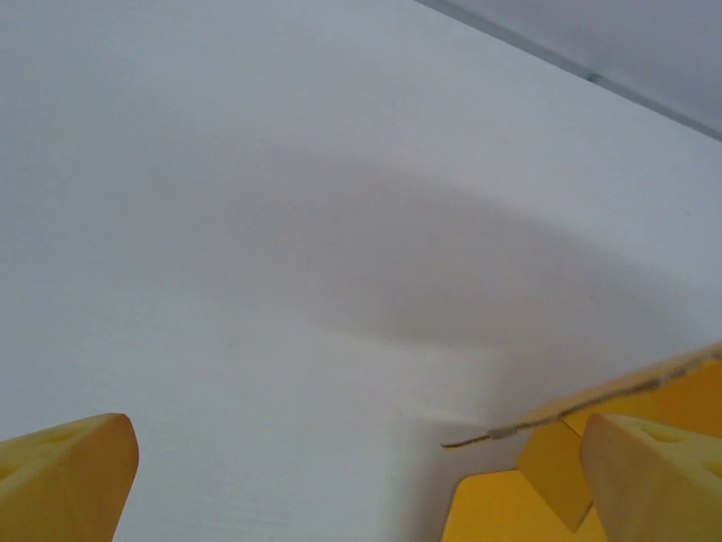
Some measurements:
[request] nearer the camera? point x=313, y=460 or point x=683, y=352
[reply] point x=313, y=460
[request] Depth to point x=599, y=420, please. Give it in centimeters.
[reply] 8.8 centimeters
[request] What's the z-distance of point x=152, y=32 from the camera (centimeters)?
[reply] 29.6 centimeters
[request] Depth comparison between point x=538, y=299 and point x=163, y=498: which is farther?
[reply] point x=538, y=299
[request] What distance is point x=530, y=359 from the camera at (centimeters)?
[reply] 30.7 centimeters
